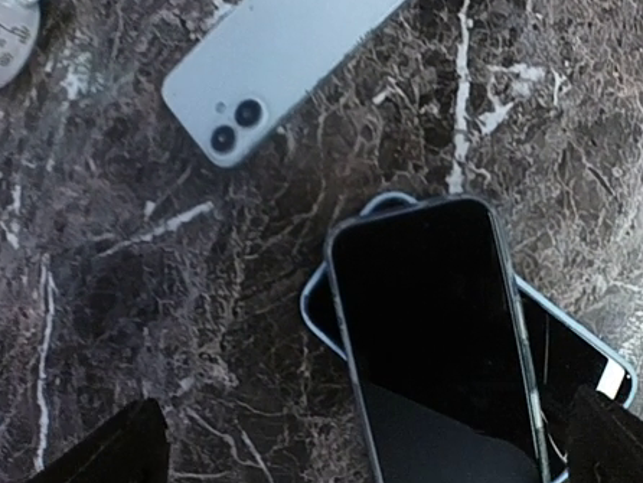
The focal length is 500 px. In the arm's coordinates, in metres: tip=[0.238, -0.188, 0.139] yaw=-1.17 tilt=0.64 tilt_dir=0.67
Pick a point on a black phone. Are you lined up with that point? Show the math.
Black phone: pixel (434, 355)
Spot straight below the gripper: (417, 348)
Offset right in the picture ≈ 0.007 m
Offset up in the picture ≈ -0.003 m
Picture right, in the arm's axes = (cos(yaw), sin(yaw)) = (cos(-1.17), sin(-1.17)) = (0.390, -0.921)
Picture up, in the arm's axes = (-sin(yaw), cos(yaw)) = (0.921, 0.390)
Move = offset right · picture right + offset up · picture up = 0.007 · (0.390, -0.921) + (-0.003) · (0.921, 0.390) = (0.000, -0.008) m
Target = tip + move = (0.238, -0.188) + (0.000, -0.008) = (0.238, -0.196) m
Distance to move = √(0.000² + (-0.008)²) = 0.008 m
Lined up (within 0.02 m)? 0.008 < 0.02, so yes
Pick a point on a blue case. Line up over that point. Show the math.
Blue case: pixel (575, 356)
Spot straight below the gripper: (417, 348)
Offset right in the picture ≈ 0.069 m
Offset up in the picture ≈ -0.009 m
Picture right, in the arm's axes = (cos(yaw), sin(yaw)) = (cos(-1.17), sin(-1.17)) = (0.390, -0.921)
Picture up, in the arm's axes = (-sin(yaw), cos(yaw)) = (0.921, 0.390)
Move = offset right · picture right + offset up · picture up = 0.069 · (0.390, -0.921) + (-0.009) · (0.921, 0.390) = (0.019, -0.067) m
Target = tip + move = (0.238, -0.188) + (0.019, -0.067) = (0.257, -0.255) m
Distance to move = √(0.019² + (-0.067)²) = 0.070 m
Lined up to begin with (within 0.02 m)? 0.070 ≥ 0.02, so no
